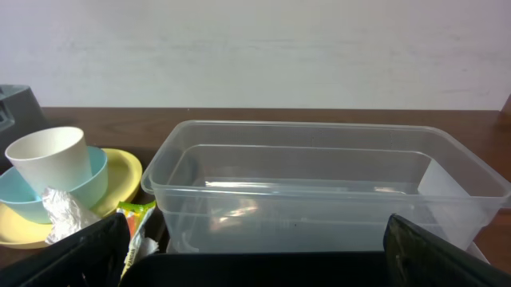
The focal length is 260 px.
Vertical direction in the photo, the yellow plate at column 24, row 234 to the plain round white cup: up.
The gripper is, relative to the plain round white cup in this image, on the right.
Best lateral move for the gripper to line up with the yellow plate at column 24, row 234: left.
